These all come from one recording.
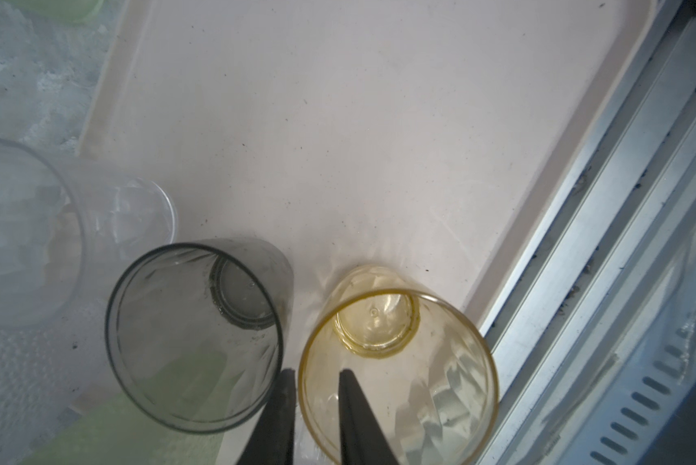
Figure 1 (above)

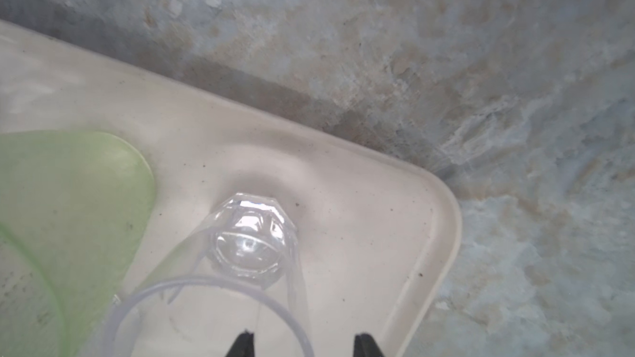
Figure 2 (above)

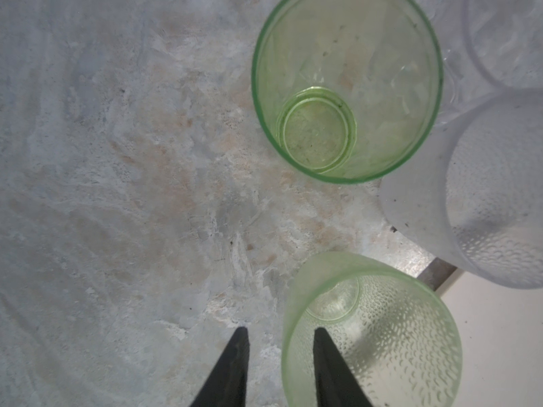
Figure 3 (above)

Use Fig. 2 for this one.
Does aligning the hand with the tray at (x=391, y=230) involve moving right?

Yes

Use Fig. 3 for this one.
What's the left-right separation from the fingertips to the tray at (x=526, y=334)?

Right by 18.6 cm

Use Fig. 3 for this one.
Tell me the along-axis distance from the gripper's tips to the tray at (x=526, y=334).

Approx. 5.1 cm

